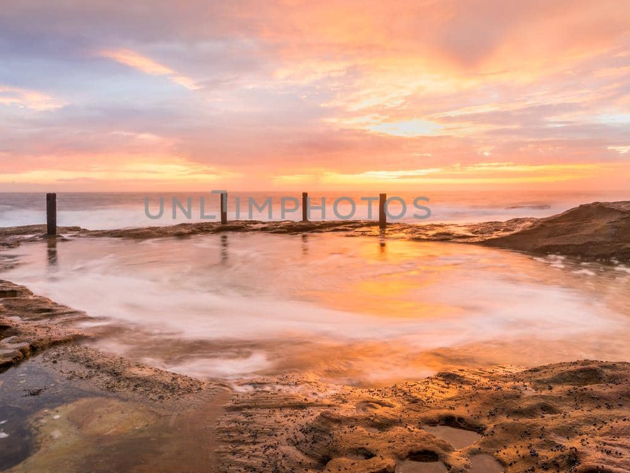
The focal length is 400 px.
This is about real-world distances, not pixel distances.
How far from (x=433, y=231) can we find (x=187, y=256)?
11.3m

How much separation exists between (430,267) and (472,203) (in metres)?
57.2

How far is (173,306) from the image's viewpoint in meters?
8.08

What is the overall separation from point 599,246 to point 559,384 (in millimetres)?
11512

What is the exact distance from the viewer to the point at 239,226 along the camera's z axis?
21103 millimetres

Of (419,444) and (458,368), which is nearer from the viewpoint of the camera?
(419,444)

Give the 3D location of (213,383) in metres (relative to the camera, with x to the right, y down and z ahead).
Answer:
(-1.18, 1.65, 4.55)

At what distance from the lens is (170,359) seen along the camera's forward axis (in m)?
5.31

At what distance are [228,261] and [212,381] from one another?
896 cm

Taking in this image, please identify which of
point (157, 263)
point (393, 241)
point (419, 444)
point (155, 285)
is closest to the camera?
point (419, 444)

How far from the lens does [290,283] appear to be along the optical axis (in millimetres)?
10612

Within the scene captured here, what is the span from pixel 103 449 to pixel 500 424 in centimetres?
315

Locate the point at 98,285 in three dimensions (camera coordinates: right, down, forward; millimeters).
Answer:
(-5372, 1193, 9463)

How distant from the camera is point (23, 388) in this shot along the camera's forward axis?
160 inches

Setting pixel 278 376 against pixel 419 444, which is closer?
pixel 419 444

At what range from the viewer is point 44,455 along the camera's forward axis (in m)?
3.03

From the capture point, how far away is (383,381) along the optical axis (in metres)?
4.77

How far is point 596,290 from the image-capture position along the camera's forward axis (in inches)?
379

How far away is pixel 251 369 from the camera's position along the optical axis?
16.8 feet

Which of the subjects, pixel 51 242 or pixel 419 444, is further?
pixel 51 242

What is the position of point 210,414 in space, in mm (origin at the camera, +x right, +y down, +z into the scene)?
(-997, 1649, 3760)

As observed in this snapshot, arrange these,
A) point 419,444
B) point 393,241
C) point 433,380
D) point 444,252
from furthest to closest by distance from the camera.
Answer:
point 393,241 > point 444,252 > point 433,380 > point 419,444

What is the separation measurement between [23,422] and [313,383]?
9.21ft
